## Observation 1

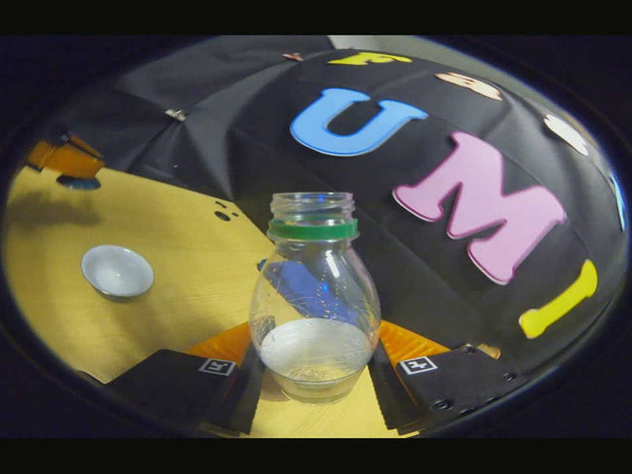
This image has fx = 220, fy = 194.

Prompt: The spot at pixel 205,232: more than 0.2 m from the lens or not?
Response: yep

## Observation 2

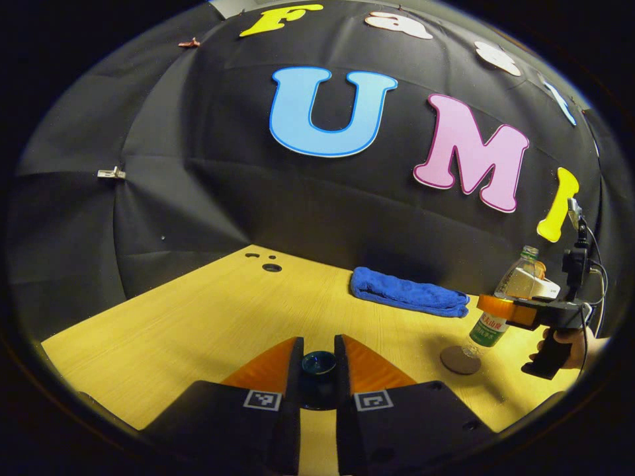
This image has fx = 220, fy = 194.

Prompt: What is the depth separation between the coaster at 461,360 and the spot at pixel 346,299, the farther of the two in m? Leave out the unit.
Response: 0.228

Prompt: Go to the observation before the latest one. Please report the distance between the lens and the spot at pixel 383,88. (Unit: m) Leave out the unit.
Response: 0.447

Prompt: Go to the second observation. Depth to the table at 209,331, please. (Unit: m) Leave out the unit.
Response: 0.271

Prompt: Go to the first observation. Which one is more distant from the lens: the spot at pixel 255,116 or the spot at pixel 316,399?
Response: spot at pixel 255,116

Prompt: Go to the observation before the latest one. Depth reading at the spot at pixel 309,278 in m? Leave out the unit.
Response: 0.085

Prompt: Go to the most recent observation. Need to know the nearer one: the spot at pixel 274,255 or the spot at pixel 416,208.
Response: spot at pixel 416,208

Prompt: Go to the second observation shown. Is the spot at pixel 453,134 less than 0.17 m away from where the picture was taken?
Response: nope

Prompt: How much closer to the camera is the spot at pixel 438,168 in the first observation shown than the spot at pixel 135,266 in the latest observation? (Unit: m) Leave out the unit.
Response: 0.089

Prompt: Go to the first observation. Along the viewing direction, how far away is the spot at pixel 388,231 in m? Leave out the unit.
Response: 0.491

